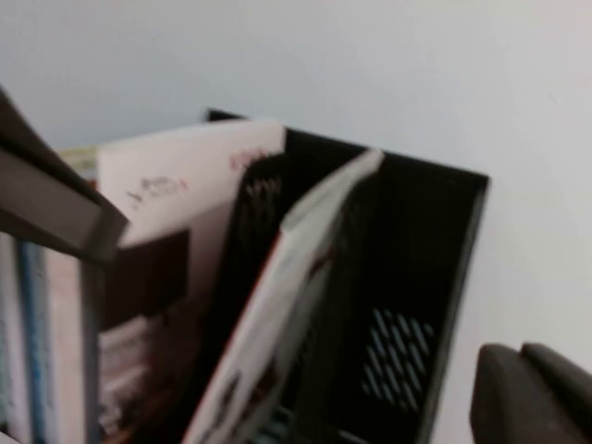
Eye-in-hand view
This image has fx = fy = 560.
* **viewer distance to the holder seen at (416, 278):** 0.451 m
